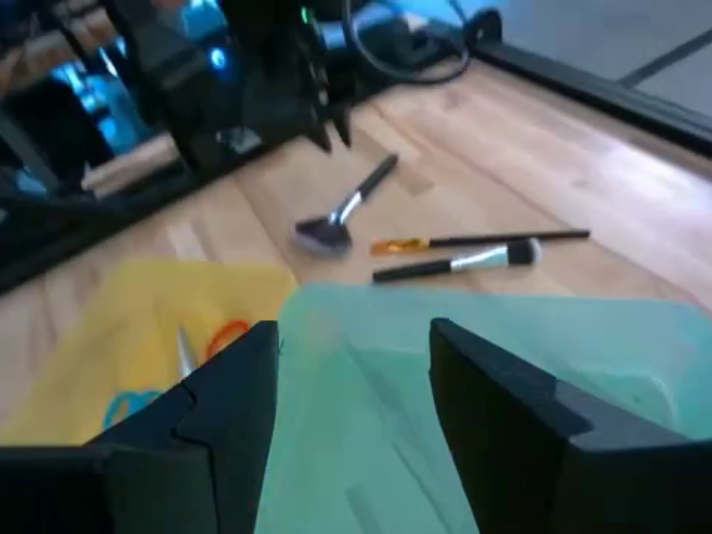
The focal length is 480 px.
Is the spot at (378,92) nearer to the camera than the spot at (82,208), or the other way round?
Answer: The spot at (82,208)
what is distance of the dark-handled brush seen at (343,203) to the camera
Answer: 50.7cm
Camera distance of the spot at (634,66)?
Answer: 201.2cm
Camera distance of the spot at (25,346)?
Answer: 47.8cm
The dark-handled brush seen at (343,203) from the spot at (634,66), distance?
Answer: 201.8cm
